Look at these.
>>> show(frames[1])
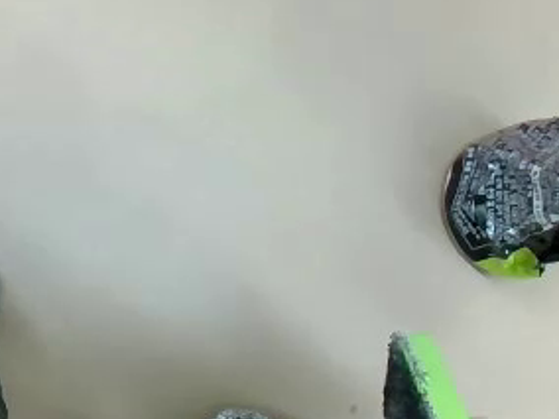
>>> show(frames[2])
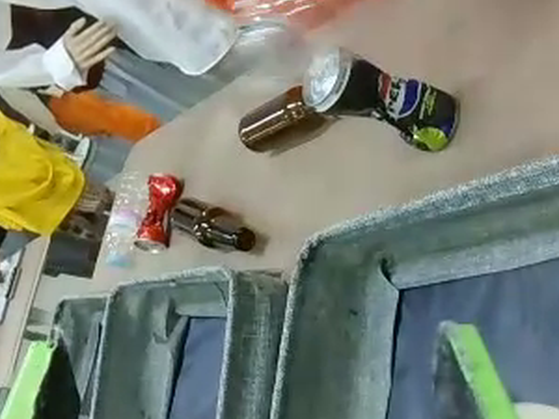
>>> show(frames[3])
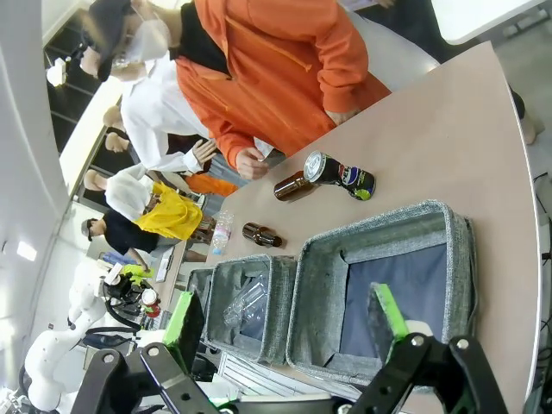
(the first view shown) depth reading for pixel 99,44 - 252 millimetres
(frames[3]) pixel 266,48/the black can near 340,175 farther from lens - pixel 266,48
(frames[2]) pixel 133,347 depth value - 830 millimetres
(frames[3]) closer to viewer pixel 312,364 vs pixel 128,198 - pixel 312,364
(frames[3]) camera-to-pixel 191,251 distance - 2639 millimetres
